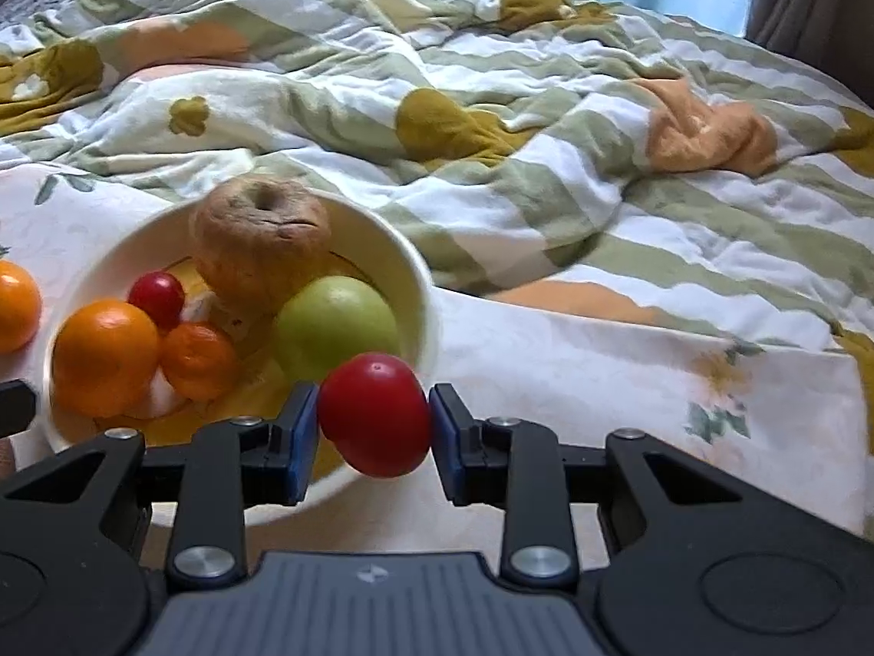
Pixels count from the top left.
what is distance of the red tomato @ (x=372, y=410) to the camera
A) 21 cm B) 13 cm
B) 13 cm
Would the red tomato @ (x=372, y=410) go between two walls 5.7 cm apart?
A) No B) Yes
B) Yes
Along the viewing direction, how far away is the bowl @ (x=364, y=240)?
A) 63 cm B) 30 cm C) 15 cm
B) 30 cm
